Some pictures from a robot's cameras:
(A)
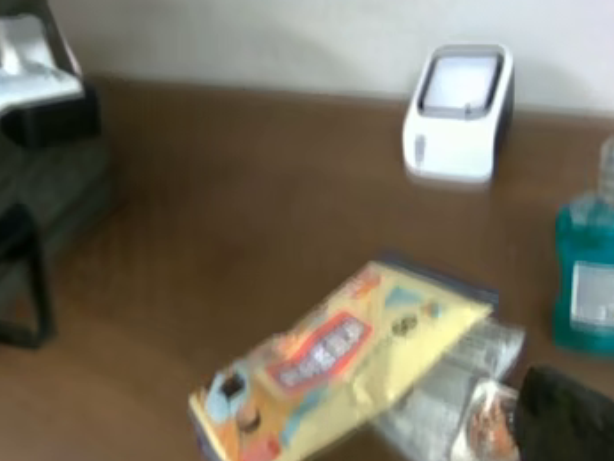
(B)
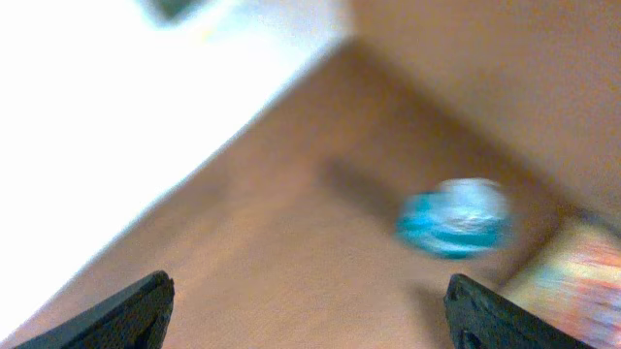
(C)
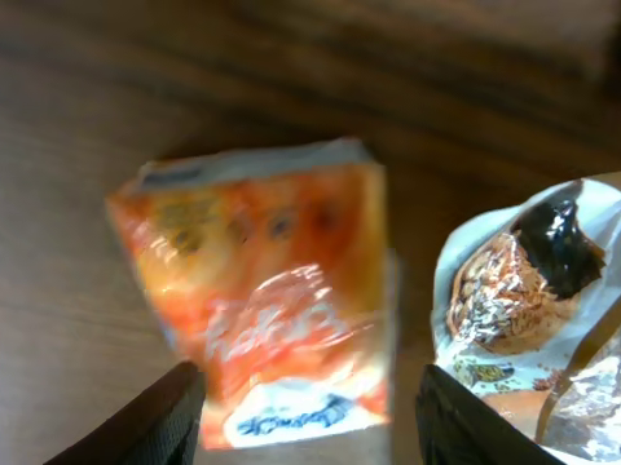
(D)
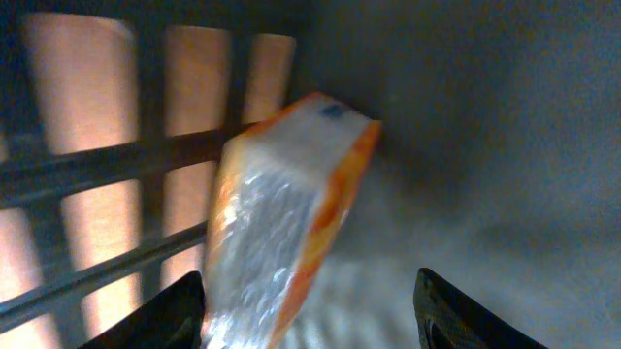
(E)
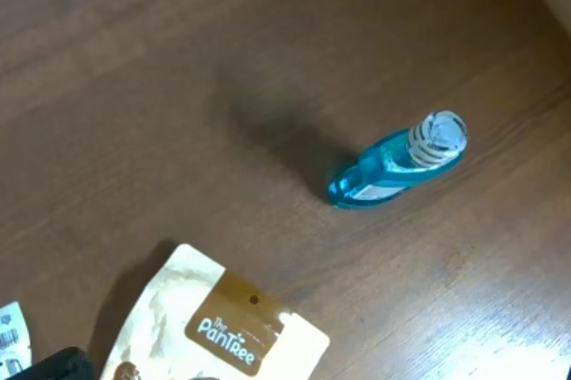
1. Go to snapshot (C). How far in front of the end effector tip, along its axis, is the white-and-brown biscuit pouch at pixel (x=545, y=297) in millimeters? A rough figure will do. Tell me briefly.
Something like 5mm.
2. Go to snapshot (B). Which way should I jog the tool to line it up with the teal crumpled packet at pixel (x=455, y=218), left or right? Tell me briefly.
Looks like right.
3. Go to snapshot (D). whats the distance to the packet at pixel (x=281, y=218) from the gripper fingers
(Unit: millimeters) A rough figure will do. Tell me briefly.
I estimate 34mm.
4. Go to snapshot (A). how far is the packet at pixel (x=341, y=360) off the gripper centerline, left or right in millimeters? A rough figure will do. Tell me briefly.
Close to 74mm right.
